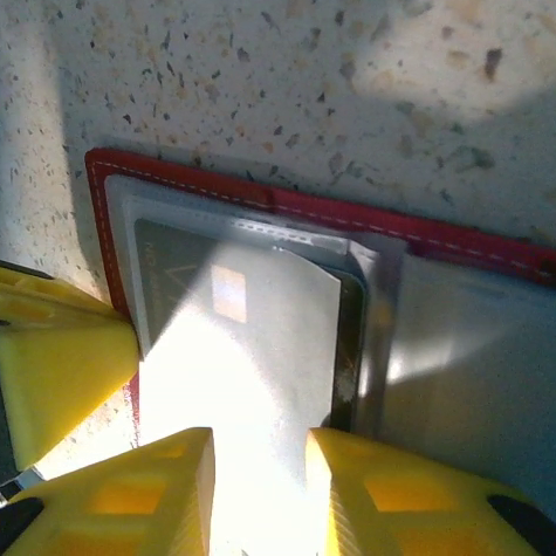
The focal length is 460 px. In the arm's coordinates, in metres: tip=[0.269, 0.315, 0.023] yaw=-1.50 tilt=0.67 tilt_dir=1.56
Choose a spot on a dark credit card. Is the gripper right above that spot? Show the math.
Dark credit card: at (162, 245)
Spot straight below the gripper: (284, 429)
Offset right in the image ≈ -0.034 m
Offset up in the image ≈ 0.035 m
Image right, in the arm's axes = (cos(yaw), sin(yaw)) = (cos(-1.50), sin(-1.50)) = (0.071, -0.997)
Image up, in the arm's axes = (-sin(yaw), cos(yaw)) = (0.997, 0.071)
Move = offset right · image right + offset up · image up = -0.034 · (0.071, -0.997) + 0.035 · (0.997, 0.071) = (0.032, 0.036) m
Target = tip + move = (0.269, 0.315) + (0.032, 0.036) = (0.301, 0.351) m
Length of the move = √(0.032² + 0.036²) = 0.048 m
Lined up (within 0.02 m)? 0.048 ≥ 0.02, so no
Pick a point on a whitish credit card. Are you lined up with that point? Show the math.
Whitish credit card: at (254, 347)
Spot straight below the gripper: (284, 429)
Offset right in the image ≈ -0.008 m
Offset up in the image ≈ 0.019 m
Image right, in the arm's axes = (cos(yaw), sin(yaw)) = (cos(-1.50), sin(-1.50)) = (0.071, -0.997)
Image up, in the arm's axes = (-sin(yaw), cos(yaw)) = (0.997, 0.071)
Move = offset right · image right + offset up · image up = -0.008 · (0.071, -0.997) + 0.019 · (0.997, 0.071) = (0.018, 0.009) m
Target = tip + move = (0.269, 0.315) + (0.018, 0.009) = (0.287, 0.324) m
Length of the move = √(0.018² + 0.009²) = 0.02012 m
Lined up (within 0.02 m)? 0.02012 ≥ 0.02, so no
